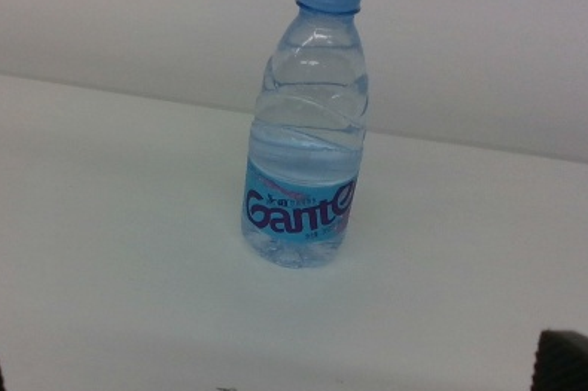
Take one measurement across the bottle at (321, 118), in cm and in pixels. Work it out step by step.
Real size ≈ 5.8 cm
Endpoints: (254, 110), (364, 124)
Apparent size = sqrt((364 - 254)^2 + (124 - 110)^2) = 111 px
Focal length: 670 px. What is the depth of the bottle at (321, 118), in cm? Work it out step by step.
Depth = focal length * real size / apparent size = 670 * 5.8 / 111 = 35.0 cm
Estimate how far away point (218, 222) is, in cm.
43.3
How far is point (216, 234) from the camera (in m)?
0.42
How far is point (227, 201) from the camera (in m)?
0.46
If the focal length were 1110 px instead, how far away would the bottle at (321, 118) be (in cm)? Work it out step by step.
Depth = focal length * real size / apparent size = 1110 * 5.8 / 111 = 58.0 cm
